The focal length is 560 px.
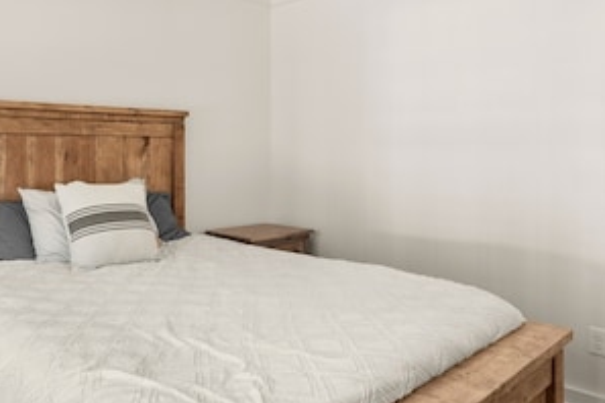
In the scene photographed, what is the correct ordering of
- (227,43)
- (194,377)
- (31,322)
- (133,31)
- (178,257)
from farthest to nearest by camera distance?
1. (227,43)
2. (133,31)
3. (178,257)
4. (31,322)
5. (194,377)

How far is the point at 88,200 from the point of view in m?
2.51

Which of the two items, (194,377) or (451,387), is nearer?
(194,377)

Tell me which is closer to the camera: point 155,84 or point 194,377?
point 194,377

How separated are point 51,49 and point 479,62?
7.80 ft

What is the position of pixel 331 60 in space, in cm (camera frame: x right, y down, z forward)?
(18, -99, 384)

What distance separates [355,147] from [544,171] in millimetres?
1157

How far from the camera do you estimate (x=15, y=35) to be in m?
2.66

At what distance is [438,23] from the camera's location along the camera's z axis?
10.9 ft

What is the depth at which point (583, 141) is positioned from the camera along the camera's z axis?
2920mm

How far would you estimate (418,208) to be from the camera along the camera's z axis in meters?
3.52

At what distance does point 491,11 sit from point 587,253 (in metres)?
1.34

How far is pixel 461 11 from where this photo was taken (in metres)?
3.23

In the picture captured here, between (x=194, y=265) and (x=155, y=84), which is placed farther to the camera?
(x=155, y=84)

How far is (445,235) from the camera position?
342cm

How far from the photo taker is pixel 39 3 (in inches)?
108

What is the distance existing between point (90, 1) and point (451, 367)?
8.60 ft

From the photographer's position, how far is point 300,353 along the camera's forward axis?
4.98 feet

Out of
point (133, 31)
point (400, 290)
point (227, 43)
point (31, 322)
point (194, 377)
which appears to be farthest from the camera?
point (227, 43)

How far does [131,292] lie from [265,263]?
2.29ft

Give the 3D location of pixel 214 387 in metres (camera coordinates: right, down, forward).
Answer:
(-0.21, 0.42, 1.29)

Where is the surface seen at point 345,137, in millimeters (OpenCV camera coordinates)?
(264, -446, 3812)

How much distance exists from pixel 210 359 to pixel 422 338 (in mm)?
620
